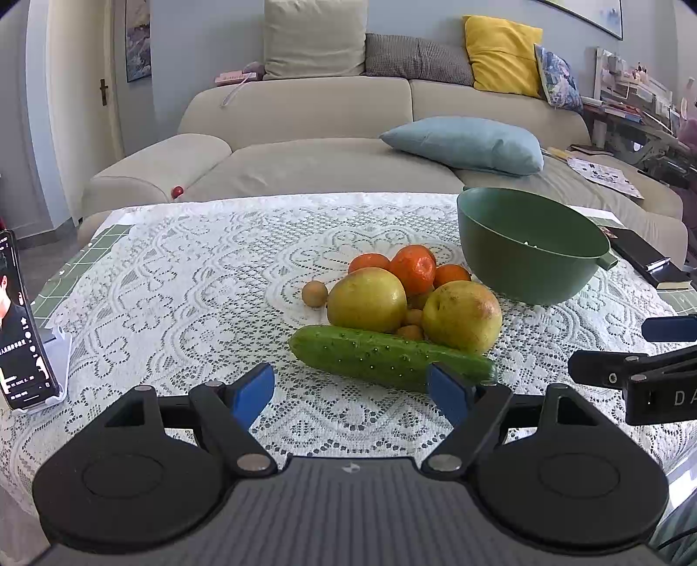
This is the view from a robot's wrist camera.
<question>is the spot at 455,138 behind the spot at 553,155 depth-wise
(yes/no)</question>
<answer>no</answer>
<question>is the spot at 368,168 behind the spot at 422,324 depth-wise
(yes/no)</question>
<answer>yes</answer>
<question>From where this photo was taken, how far away is the spot at 489,318? Answer in a sentence.</question>
<answer>From the lens, the spot at 489,318 is about 233 millimetres away.</answer>
<question>Could you estimate how far the spot at 299,333 is from the camera? Answer in a sentence.</question>
<answer>From the viewpoint of this photo, the spot at 299,333 is 248 millimetres away.</answer>
